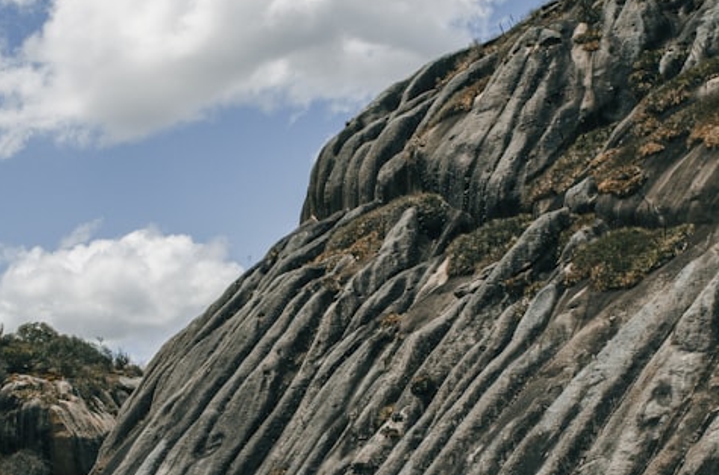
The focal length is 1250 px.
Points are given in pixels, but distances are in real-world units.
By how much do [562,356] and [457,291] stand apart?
30.4ft

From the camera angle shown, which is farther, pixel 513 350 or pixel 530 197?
pixel 530 197

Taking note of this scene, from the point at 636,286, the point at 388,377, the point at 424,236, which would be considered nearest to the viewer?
the point at 636,286

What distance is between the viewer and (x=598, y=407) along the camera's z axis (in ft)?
109

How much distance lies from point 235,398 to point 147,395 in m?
12.2

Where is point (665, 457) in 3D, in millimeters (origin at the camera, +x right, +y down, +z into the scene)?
(7449, 5371, 30305)

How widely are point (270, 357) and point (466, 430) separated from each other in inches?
670

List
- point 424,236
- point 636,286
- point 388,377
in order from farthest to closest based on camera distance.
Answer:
point 424,236
point 388,377
point 636,286

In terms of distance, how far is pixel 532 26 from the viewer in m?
61.8

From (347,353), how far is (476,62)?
1900 cm

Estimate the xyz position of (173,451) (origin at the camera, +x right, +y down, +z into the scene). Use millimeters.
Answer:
(-7954, 9155, 52805)

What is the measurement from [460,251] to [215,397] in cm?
1329

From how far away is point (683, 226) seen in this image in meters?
38.4

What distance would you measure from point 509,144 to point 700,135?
11.9 m

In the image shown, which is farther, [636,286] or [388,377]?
[388,377]

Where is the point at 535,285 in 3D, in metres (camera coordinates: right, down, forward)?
(5.87, 1.61, 41.77)

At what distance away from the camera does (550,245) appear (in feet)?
140

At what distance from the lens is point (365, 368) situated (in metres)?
46.5

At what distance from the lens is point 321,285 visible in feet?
178

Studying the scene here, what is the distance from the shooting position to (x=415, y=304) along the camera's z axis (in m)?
47.5

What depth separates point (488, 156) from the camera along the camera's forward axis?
170 ft

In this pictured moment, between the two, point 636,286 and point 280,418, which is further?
point 280,418

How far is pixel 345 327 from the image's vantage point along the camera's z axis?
5097 centimetres
